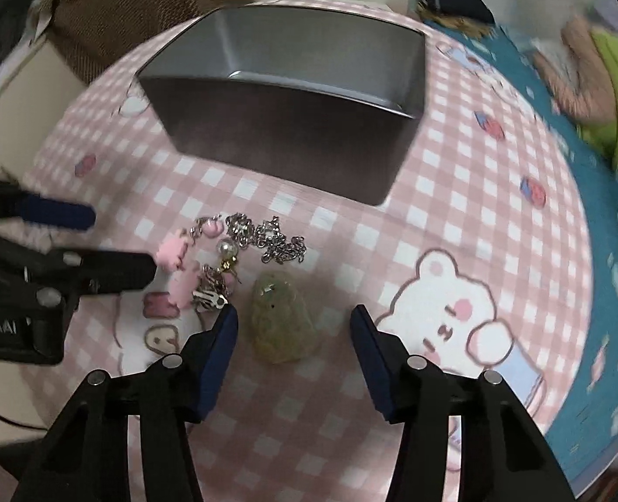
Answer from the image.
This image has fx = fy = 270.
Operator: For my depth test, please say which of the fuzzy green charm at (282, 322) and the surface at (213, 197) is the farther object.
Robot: The surface at (213, 197)
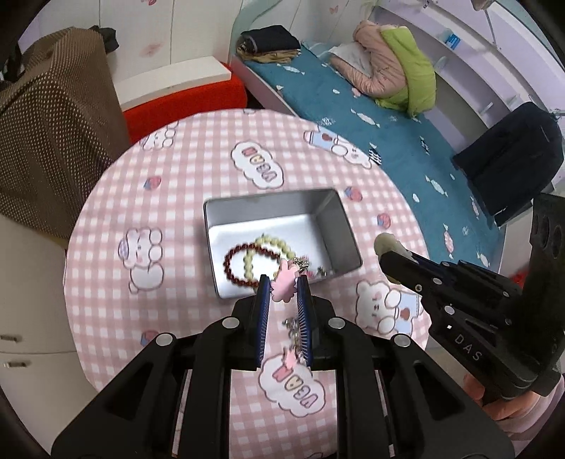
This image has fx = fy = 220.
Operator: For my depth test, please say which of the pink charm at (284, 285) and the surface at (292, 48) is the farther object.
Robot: The surface at (292, 48)
